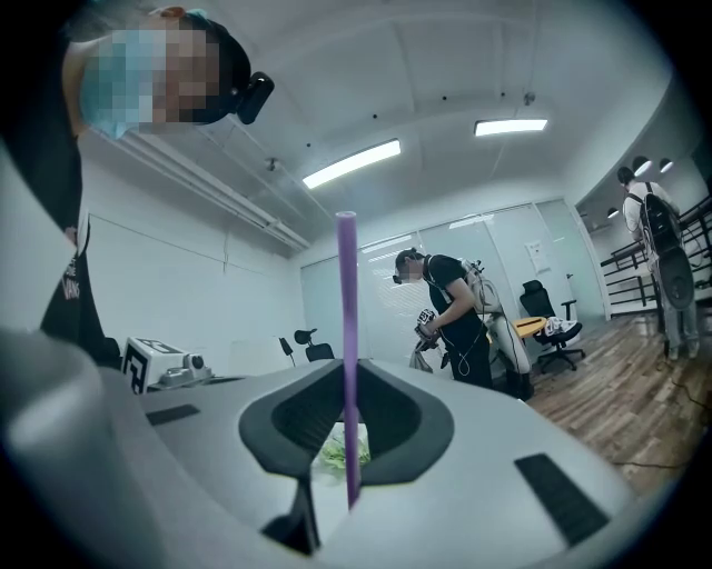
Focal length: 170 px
Quick one: depth of the surface at (415, 325)? Tell me briefly.
About 2.3m from the camera.
Which is the more faraway one, the surface at (404, 360) or the surface at (395, 231)? Tell me briefly.
That would be the surface at (395, 231).
What's the distance from my viewpoint to the surface at (391, 225)? Tell me briefly.
Estimated at 2.7m.
The surface at (306, 148) is how far from the camera? Tell me briefly.
2.2m.
The surface at (283, 181) — depth? Tell me briefly.
Maybe 2.6m.
How far away does the surface at (444, 142) sit from the point where this was shot? Tell me briefly.
I'd say 2.2m.
